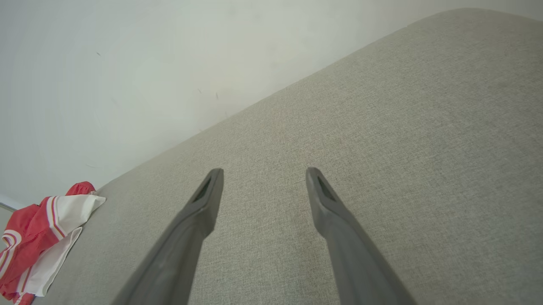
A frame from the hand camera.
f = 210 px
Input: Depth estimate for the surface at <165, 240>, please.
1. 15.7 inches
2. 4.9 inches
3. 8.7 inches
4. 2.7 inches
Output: 4
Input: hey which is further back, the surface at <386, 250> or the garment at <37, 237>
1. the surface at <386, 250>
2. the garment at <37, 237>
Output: 2
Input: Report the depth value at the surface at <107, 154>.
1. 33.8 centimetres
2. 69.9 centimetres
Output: 2
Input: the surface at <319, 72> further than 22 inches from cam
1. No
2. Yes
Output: 1
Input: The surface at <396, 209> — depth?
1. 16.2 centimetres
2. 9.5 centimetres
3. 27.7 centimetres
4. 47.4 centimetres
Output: 1
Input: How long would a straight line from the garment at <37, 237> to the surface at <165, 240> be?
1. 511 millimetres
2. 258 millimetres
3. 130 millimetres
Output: 1
